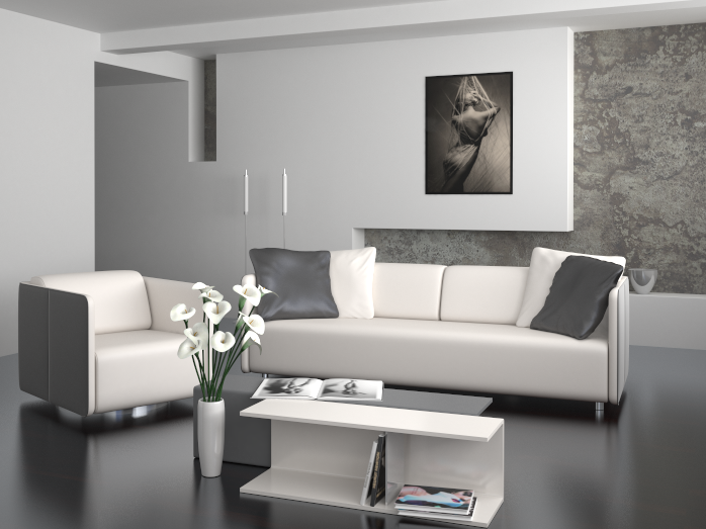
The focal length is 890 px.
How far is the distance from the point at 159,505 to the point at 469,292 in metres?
2.79

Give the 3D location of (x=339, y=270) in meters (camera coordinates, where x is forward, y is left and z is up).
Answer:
(5.86, 0.09, -0.04)

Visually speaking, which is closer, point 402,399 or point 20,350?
point 402,399

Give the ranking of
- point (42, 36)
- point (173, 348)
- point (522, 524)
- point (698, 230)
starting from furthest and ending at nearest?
point (698, 230) > point (42, 36) > point (173, 348) > point (522, 524)

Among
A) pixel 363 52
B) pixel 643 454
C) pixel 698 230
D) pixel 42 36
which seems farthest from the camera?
pixel 363 52

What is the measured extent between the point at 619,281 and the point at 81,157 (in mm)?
4254

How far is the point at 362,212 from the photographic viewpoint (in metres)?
7.83

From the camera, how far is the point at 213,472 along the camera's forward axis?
3696 mm

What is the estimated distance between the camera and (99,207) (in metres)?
8.94

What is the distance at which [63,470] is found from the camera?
3.76m

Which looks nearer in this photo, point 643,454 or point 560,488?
point 560,488

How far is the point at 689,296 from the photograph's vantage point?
22.7 ft

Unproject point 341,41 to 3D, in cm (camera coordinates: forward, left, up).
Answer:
(767, 10, 194)

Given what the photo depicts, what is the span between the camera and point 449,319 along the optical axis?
223 inches

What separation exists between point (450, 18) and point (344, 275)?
1.91 metres

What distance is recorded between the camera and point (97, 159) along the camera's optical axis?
891cm

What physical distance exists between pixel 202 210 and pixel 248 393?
4846 millimetres

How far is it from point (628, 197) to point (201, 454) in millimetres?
4727

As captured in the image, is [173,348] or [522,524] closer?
[522,524]

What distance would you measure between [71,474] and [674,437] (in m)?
2.78

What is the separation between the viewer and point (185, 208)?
8542 millimetres

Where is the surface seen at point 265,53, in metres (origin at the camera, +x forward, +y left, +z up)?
(8.09, 0.81, 1.95)

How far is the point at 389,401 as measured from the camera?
12.1ft
